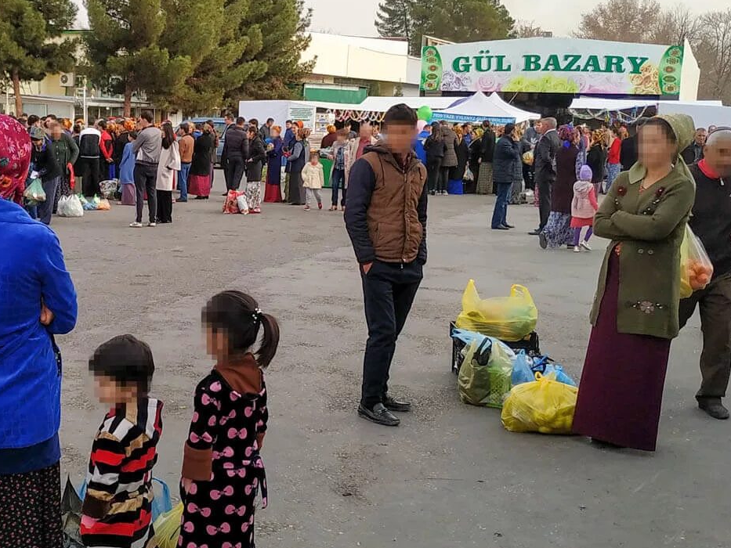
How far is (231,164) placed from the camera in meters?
16.8

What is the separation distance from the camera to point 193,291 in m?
8.60

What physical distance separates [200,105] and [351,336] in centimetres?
3272

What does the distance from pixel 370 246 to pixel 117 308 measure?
377cm

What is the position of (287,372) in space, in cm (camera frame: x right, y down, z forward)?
(-54, 69, 601)

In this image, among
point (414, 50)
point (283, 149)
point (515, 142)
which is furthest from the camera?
point (414, 50)

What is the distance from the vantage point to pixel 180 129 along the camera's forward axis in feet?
60.6

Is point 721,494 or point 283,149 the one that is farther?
point 283,149

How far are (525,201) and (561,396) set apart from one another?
50.1ft

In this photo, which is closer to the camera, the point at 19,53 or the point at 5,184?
the point at 5,184

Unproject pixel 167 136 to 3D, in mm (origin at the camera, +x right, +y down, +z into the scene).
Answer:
(-3196, -2221, 13778)

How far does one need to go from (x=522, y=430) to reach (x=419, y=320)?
276cm

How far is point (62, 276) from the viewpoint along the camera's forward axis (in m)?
2.71

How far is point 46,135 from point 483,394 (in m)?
9.07

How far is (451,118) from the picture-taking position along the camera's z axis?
78.6 feet

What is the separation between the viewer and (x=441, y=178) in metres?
21.8

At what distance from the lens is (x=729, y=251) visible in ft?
17.6

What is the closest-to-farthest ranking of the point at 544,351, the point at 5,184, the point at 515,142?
the point at 5,184
the point at 544,351
the point at 515,142

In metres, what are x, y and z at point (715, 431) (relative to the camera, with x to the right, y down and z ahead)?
(2.13, 0.96, 5.12)

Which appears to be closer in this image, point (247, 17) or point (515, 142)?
point (515, 142)

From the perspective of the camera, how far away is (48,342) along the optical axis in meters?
2.80

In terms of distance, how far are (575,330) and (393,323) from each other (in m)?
3.04

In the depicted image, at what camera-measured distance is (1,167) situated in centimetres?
263
